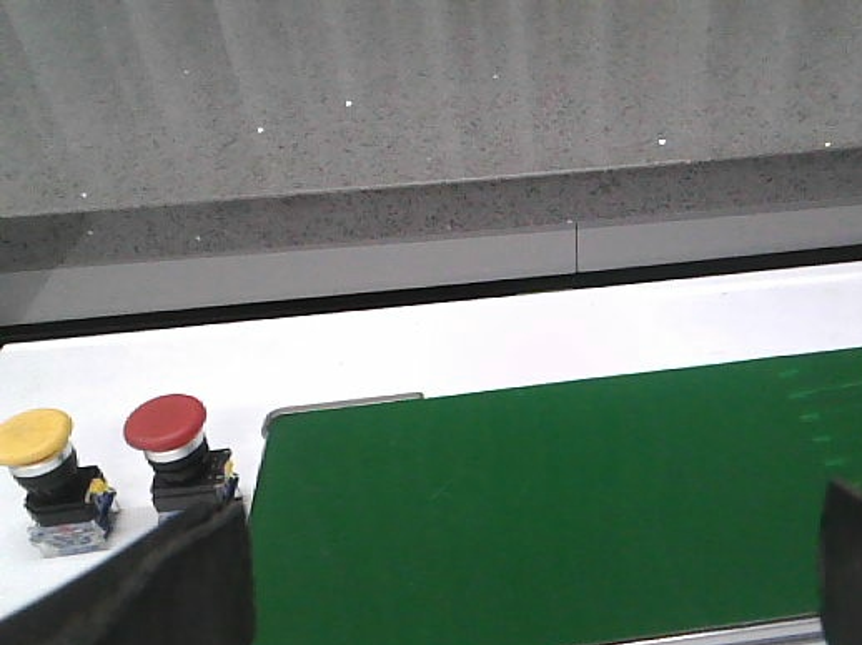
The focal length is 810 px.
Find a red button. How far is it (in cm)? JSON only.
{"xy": [163, 424], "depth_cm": 40.0}
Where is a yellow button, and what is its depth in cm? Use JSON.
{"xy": [35, 436], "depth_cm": 39.9}
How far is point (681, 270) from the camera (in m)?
0.617
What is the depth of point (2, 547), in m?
0.443
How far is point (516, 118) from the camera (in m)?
0.617
